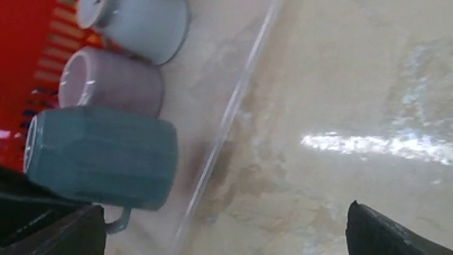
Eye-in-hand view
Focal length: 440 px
(1) Is the tool center point of the end effector to the left of the light blue mug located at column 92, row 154? Reply YES or NO.
Solution: NO
(2) gripper goes 8 centimetres forward, fingertips past the light blue mug? Reply YES or NO.
Solution: NO
